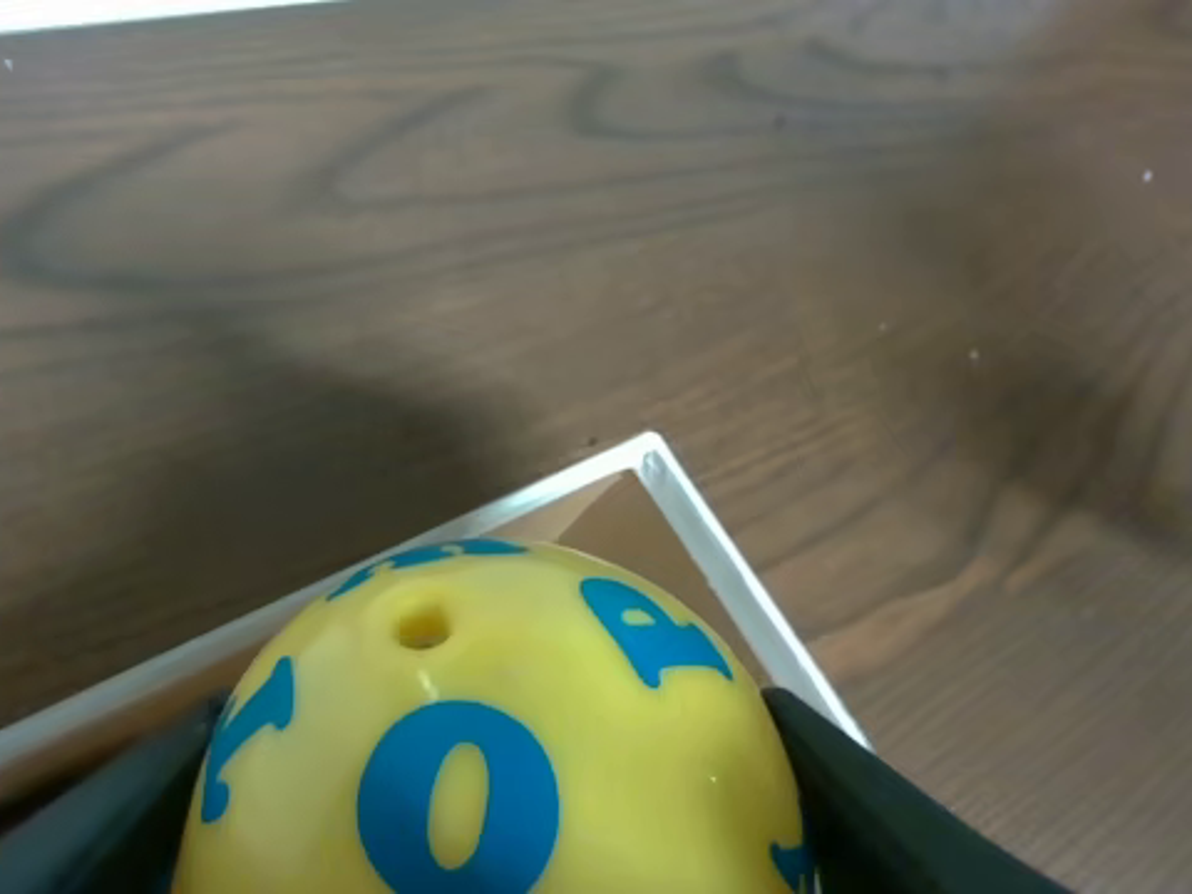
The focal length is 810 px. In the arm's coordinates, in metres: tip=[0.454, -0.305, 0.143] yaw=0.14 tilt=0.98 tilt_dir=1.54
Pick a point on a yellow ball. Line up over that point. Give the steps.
Yellow ball: pixel (492, 748)
Where the gripper would land: (480, 734)
Error right in the image ≈ -0.006 m
Error up in the image ≈ -0.006 m
Image right, in the arm's axes = (cos(yaw), sin(yaw)) = (cos(0.14), sin(0.14)) = (0.990, 0.140)
Image up, in the arm's axes = (-sin(yaw), cos(yaw)) = (-0.140, 0.990)
Move = error right × image right + error up × image up = -0.006 × (0.990, 0.140) + (-0.006) × (-0.140, 0.990) = (-0.005, -0.007) m
Target = tip + move = (0.454, -0.305) + (-0.005, -0.007) = (0.449, -0.312) m
Length of the move = √((-0.005)² + (-0.007)²) = 0.009 m
Lined up to begin with (within 0.02 m)? 0.009 < 0.02, so yes
